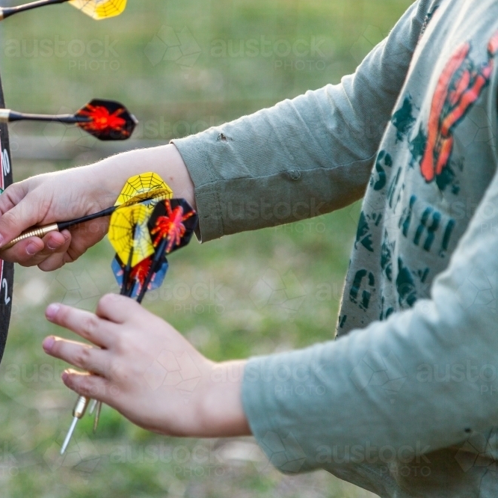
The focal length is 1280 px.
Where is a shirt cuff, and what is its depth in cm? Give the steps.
Position in the image: (203, 182)
Edge pixels: (196, 135), (212, 238)
Size in the image = sqrt((212 - 196)^2 + (238 - 135)^2) = 104 px
True size ≈ 8.4 cm
Distance = focal length * true size / size in the image = 1280 * 8.4 / 104 = 103.4 cm
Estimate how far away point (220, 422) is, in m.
0.790
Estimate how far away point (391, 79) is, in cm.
100.3
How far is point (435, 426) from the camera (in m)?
0.778
